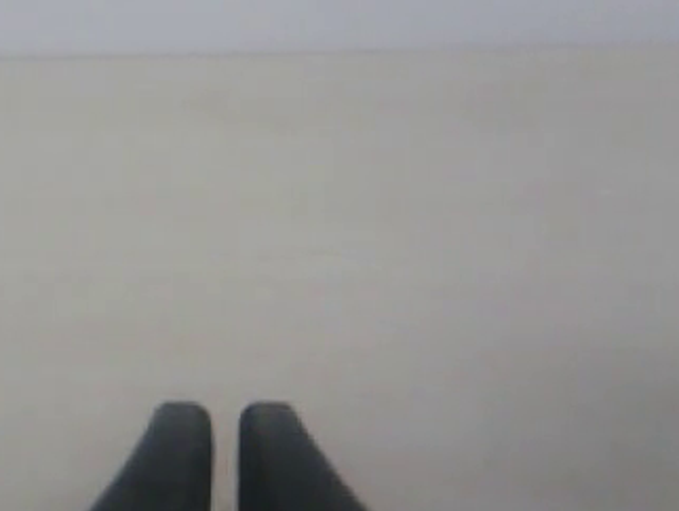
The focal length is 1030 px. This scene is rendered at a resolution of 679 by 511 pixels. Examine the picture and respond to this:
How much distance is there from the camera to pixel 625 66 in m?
0.666

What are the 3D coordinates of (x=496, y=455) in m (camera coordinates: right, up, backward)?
(0.056, -0.071, -0.381)

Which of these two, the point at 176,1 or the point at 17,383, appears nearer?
the point at 17,383

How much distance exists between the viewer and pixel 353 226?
1.668 ft

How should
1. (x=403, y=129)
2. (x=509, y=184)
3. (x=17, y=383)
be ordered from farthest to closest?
(x=403, y=129)
(x=509, y=184)
(x=17, y=383)

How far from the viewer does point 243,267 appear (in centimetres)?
47.9

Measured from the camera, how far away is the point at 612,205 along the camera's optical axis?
0.525 meters

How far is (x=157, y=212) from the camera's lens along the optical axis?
51.9 cm

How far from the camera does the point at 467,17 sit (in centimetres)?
67.7

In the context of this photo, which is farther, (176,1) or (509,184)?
(176,1)

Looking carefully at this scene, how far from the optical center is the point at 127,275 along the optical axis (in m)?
0.473

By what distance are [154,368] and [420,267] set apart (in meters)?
0.134

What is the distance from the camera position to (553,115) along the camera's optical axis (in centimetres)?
61.0

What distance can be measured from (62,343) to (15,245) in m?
0.084

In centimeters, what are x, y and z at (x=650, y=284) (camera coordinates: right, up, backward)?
(13.4, -1.2, -47.1)

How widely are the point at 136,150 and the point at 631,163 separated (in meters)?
0.266

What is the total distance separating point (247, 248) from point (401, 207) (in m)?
0.083

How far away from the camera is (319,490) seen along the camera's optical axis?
9.5cm

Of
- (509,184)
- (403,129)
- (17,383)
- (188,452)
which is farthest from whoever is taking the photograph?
(403,129)

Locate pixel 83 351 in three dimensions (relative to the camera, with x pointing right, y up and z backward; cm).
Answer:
(-10.7, -4.0, -42.7)

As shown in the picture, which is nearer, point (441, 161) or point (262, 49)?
point (441, 161)

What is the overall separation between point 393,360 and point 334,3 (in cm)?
31.8

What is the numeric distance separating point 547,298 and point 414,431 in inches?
4.08
